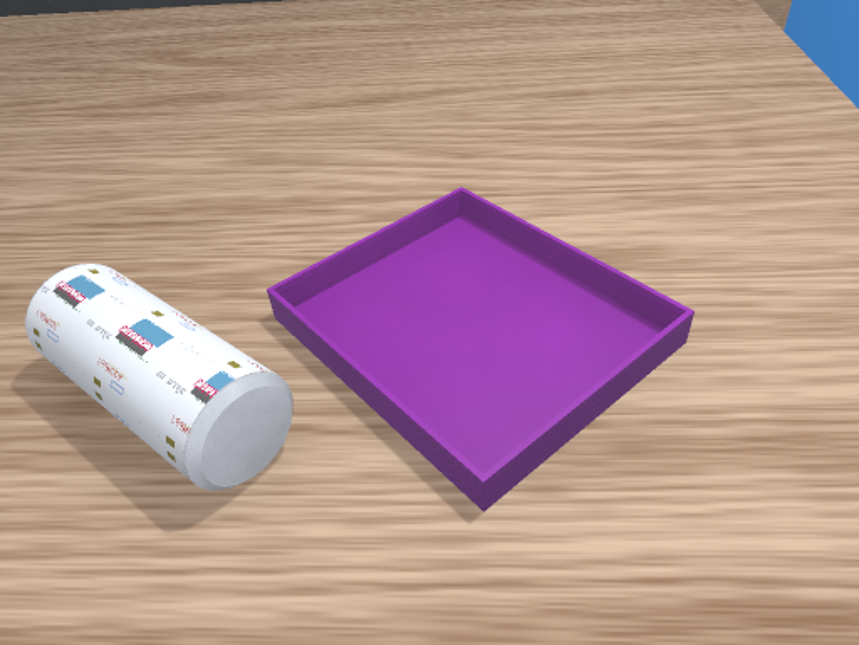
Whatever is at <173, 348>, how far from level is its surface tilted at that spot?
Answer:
Around 3°
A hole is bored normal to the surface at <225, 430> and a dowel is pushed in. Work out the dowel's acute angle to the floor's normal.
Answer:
Around 90°
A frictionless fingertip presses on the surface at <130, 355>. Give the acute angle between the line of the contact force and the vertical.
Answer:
Around 24°
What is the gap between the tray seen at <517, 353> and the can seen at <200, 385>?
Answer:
Around 3.1 cm
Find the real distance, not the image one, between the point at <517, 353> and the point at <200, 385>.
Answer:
Around 14.9 cm
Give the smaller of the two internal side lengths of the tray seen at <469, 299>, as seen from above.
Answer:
Around 13.3 cm
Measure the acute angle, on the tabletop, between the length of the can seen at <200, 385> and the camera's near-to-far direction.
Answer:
Around 48°
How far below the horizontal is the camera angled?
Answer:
Around 42°
